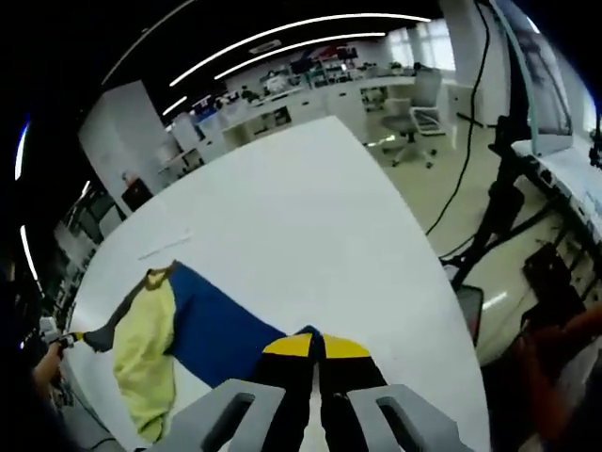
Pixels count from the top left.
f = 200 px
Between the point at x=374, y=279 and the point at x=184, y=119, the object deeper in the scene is the point at x=184, y=119.
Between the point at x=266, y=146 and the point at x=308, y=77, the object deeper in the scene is the point at x=308, y=77.
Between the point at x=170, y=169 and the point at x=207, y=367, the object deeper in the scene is the point at x=170, y=169.
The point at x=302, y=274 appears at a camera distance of 26.7 cm.
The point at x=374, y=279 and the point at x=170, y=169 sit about 316.7 cm from each other.
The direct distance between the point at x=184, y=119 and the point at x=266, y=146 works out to 194.1 cm.
